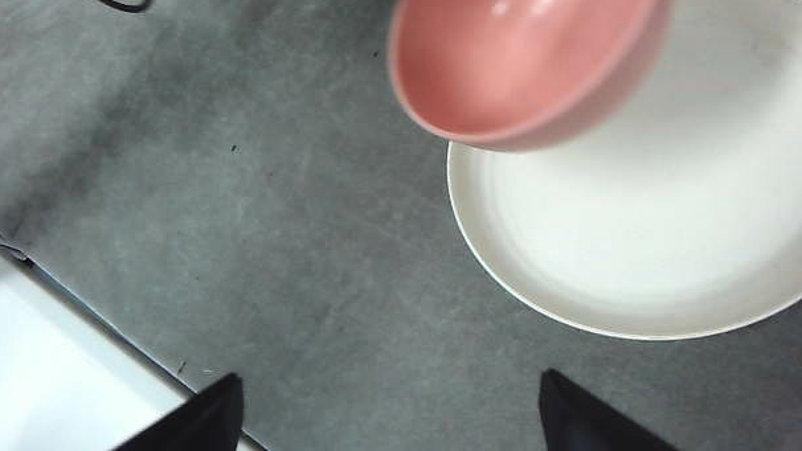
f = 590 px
the red bowl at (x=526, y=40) ahead of fingertips along the gripper's pointing direction	20.3 cm
approach-axis distance from the gripper tips to the white plate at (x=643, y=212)	18.6 cm
shift to point the jaws at the red bowl	right: 6.6 cm and up: 6.1 cm
left/right shift for the white plate	right: 12.9 cm
